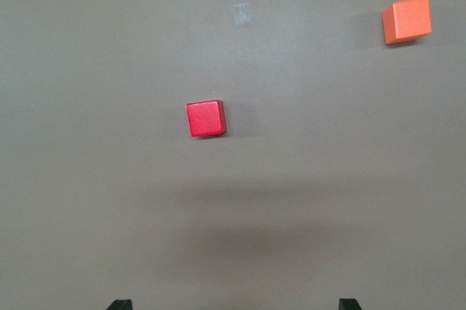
<question>From the camera, how far is the red block at 206,117 in mm? A rough figure will do.</question>
<answer>Roughly 521 mm</answer>
<question>Any idea how wide the red block at 206,117 is in mm? A rough figure will do.</question>
<answer>Roughly 55 mm</answer>
<question>What's the distance to the orange block at 406,18 from the camera position in mm? A rough figure will do.</question>
<answer>Roughly 481 mm</answer>
<question>Taking depth into account, what's the distance between the orange block at 406,18 and the red block at 206,117 in mm? A rough figure will do.</question>
<answer>Roughly 315 mm</answer>
